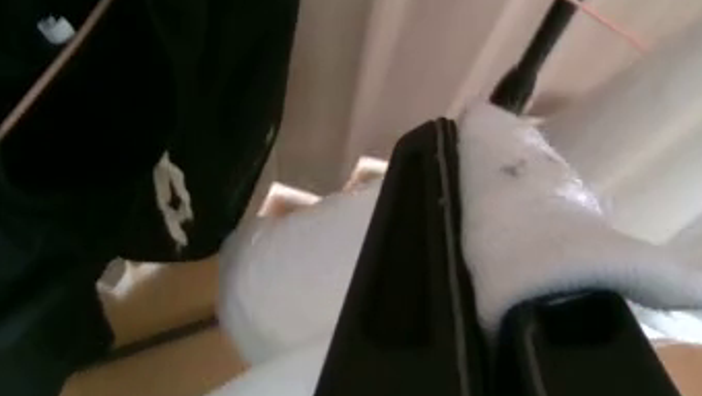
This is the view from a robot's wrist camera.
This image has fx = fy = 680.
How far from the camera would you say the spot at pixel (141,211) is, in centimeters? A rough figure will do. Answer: 52 cm
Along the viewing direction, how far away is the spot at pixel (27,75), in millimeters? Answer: 398 mm
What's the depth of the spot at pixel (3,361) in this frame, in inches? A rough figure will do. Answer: 18 in
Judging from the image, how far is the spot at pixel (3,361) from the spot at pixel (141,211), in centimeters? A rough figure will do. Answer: 13 cm
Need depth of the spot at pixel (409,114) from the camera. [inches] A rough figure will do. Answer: 47 in
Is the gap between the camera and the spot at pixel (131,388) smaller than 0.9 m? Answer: no
